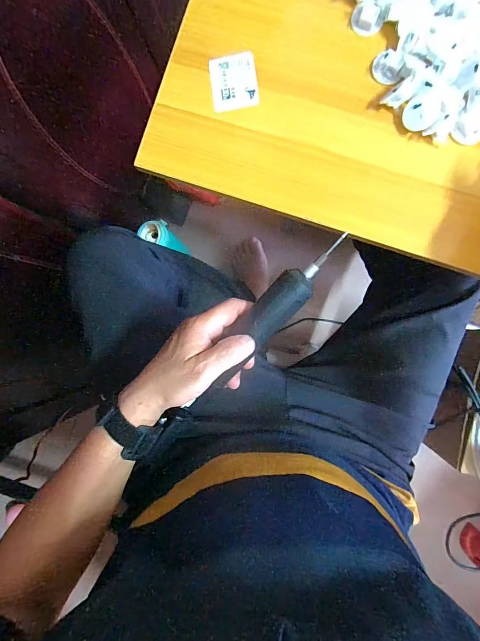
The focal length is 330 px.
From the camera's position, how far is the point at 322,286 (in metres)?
0.832

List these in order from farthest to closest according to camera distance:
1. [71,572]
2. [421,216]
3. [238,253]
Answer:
[238,253] > [421,216] > [71,572]

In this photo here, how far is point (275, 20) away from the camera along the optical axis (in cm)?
36.2

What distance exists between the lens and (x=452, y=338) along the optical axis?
47.1cm

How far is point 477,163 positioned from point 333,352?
0.933ft

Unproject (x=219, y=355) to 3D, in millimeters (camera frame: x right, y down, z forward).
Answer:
(-18, 32, 302)

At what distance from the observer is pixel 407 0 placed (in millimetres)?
331

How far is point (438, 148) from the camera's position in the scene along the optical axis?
13.59 inches

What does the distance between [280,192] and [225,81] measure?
0.134 m

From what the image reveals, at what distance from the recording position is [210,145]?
0.376 m

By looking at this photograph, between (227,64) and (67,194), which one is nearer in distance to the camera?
(227,64)

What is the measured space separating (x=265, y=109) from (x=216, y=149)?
0.067 meters

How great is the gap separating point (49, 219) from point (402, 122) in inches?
18.26

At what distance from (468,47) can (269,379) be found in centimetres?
40.8

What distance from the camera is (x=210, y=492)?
1.076 ft

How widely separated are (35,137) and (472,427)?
0.733 m

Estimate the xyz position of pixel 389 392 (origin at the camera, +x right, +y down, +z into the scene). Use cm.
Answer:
(20.8, 10.0, 46.7)

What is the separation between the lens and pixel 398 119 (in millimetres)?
347

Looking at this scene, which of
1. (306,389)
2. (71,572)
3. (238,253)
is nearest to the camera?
(71,572)

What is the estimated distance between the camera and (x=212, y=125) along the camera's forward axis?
1.226ft

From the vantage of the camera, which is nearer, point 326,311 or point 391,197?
point 391,197

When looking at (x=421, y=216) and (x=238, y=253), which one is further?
(x=238, y=253)

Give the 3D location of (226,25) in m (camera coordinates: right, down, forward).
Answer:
(-0.015, -0.320, 0.364)
